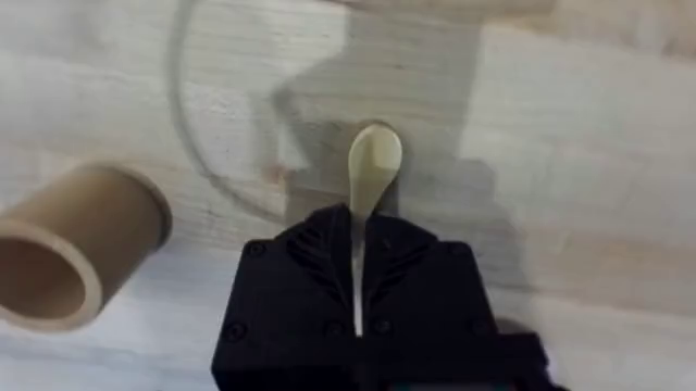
From where the camera is, is pixel [133, 301] the more distant one compared to pixel [452, 39]? Return JSON.
Answer:
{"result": true}
Distance from pixel [112, 331] to pixel [621, 100]? In inches, please. Return JSON.
Answer:
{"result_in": 12.4}
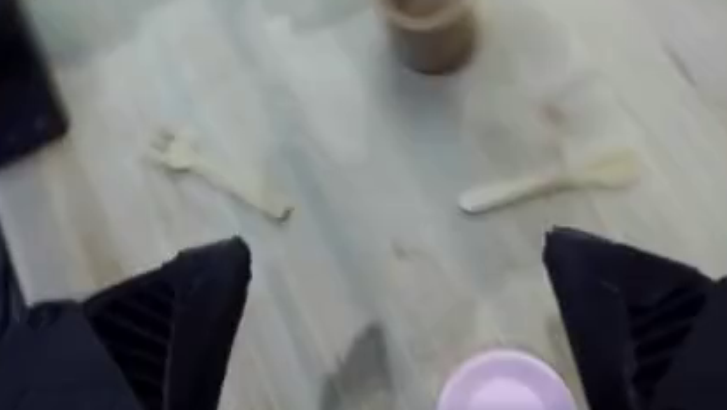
Distance from pixel [265, 66] to pixel [325, 62]? In inches, please. Return JSON.
Answer:
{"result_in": 1.6}
